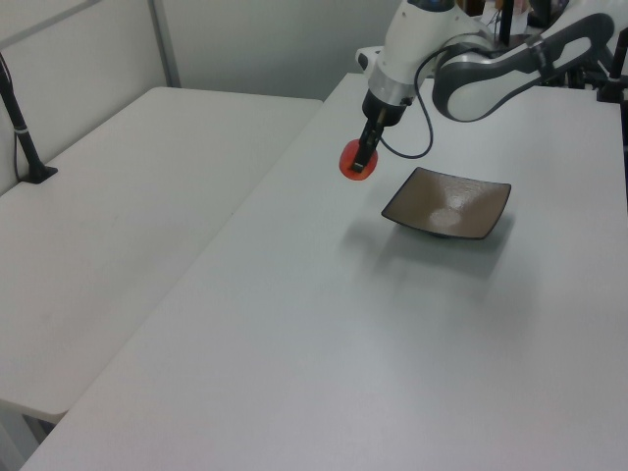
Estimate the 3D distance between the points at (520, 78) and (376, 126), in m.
0.272
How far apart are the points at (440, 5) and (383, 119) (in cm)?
21.9
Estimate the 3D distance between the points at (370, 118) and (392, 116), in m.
0.040
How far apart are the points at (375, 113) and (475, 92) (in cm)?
21.0
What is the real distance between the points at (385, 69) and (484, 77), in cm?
17.3
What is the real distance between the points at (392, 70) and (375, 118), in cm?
10.5
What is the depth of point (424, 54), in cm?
92.6
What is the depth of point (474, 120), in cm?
91.4
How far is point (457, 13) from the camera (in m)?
0.901
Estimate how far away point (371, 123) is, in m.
1.056
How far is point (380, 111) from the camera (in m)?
1.031
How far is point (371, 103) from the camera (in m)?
1.034
